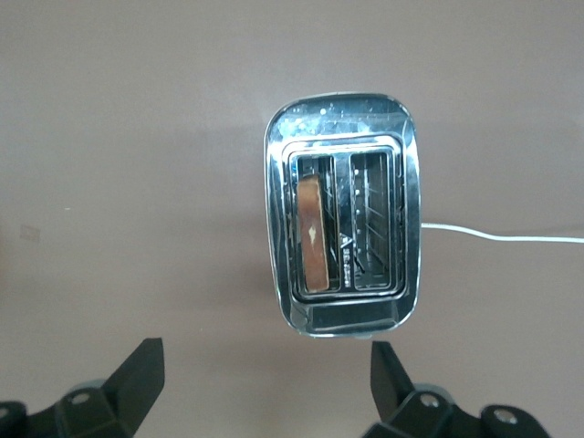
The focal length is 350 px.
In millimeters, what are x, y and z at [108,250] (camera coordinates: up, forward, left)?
(-47, 548, 291)

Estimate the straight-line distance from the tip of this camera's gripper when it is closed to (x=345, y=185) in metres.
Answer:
0.218

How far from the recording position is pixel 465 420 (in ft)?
0.339

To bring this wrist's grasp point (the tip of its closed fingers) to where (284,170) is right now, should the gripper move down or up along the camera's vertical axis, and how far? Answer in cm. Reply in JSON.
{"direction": "up", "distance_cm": 10.9}

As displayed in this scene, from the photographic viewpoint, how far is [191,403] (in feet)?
1.939

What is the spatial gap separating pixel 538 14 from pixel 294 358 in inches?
24.77

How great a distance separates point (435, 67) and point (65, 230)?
0.609 meters

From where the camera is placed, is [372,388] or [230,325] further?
[230,325]

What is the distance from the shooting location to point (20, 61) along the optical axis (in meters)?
0.504

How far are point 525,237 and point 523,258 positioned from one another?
34 mm

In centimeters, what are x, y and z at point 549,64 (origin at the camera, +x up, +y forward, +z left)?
(22.6, 50.7, -37.0)

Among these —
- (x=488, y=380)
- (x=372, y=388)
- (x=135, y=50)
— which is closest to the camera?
(x=372, y=388)

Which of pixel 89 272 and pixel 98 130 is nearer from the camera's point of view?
pixel 98 130

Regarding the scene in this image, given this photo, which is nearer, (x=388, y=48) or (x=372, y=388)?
(x=372, y=388)

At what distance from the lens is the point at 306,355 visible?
0.578m

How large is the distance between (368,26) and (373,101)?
9.05 inches

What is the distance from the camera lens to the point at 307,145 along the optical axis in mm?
343

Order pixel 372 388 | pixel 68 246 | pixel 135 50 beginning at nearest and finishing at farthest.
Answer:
pixel 372 388 → pixel 135 50 → pixel 68 246

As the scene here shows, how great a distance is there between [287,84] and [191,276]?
0.328 metres

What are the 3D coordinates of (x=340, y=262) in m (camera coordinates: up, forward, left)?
(-0.043, 0.363, -0.048)

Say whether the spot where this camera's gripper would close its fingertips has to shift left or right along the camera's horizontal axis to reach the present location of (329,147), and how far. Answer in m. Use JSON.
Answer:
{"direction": "right", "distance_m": 0.045}

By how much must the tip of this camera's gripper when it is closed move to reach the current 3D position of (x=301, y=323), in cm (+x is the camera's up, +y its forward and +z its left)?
(-4.9, 20.8, -1.8)

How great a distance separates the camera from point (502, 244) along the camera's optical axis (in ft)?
1.800

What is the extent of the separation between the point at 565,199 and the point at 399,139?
0.374 m

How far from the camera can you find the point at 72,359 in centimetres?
57.7

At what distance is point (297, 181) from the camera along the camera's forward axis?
349mm

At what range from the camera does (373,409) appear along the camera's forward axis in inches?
23.40
